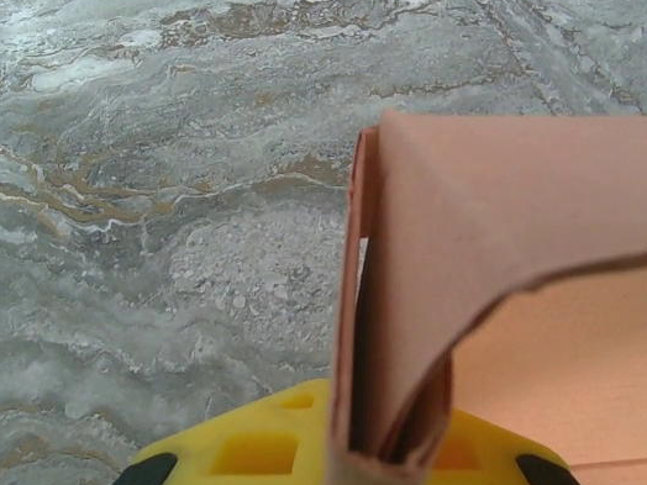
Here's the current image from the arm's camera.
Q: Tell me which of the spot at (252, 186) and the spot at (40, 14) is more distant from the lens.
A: The spot at (40, 14).
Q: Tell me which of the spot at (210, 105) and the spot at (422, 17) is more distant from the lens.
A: The spot at (422, 17).
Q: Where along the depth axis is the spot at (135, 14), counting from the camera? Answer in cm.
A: Roughly 21.9 centimeters.
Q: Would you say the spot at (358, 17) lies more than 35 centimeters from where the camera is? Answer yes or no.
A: No.
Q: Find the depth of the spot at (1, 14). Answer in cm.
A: Roughly 21.3 centimeters.
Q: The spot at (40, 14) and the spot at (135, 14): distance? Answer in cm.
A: Roughly 4.1 centimeters.
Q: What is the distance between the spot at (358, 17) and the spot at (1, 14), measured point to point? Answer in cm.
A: Roughly 16.0 centimeters.
